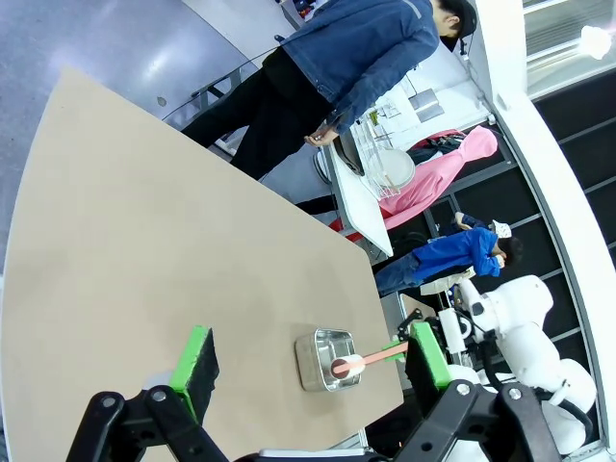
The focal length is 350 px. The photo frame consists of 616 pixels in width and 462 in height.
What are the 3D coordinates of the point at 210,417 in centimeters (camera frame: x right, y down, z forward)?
(-13.1, 24.5, 41.7)

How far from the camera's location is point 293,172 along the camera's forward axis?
3.04m

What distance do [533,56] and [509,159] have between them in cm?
148.4

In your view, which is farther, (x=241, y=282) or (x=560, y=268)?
(x=560, y=268)

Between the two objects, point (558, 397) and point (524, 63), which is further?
point (524, 63)

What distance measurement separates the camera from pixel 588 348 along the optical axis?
9.241 feet

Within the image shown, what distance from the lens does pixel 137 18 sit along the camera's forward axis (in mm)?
1676

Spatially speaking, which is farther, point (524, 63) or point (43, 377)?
point (524, 63)

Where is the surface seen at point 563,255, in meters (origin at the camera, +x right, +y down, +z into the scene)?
(2.931, 0.220, 3.244)

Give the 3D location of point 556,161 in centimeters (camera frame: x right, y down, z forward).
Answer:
(307.4, -92.5, 346.9)

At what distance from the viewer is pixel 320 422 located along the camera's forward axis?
631 millimetres

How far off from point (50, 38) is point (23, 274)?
152.7 centimetres

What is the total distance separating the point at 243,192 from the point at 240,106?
2.359 ft

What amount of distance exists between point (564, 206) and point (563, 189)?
0.22 m

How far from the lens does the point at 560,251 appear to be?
3.30 m

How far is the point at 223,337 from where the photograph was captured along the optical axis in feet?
1.66

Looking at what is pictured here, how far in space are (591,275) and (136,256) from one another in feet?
13.86

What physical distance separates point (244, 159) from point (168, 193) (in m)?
0.82

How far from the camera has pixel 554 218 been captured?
3.35 meters

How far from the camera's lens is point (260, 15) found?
3.11 m

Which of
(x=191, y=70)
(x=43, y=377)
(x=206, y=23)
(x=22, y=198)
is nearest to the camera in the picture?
(x=43, y=377)

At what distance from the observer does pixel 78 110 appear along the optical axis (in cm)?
39.2

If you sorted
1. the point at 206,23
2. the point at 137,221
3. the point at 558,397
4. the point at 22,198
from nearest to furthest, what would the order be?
the point at 22,198, the point at 137,221, the point at 558,397, the point at 206,23
